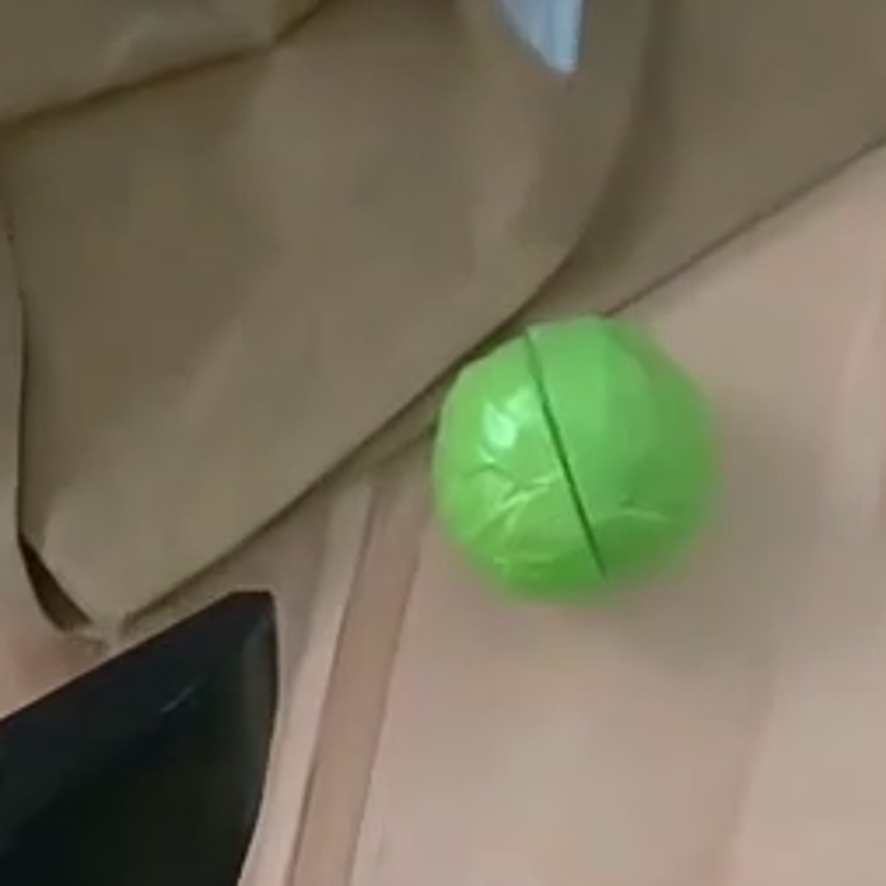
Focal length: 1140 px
Is the green ball located at (572, 467) more than 23 mm wide, edge to edge?
A: No
B: Yes
Answer: B
Estimate the distance from the camera to the green ball located at (572, 467).
A: 90 mm
B: 197 mm
Answer: B
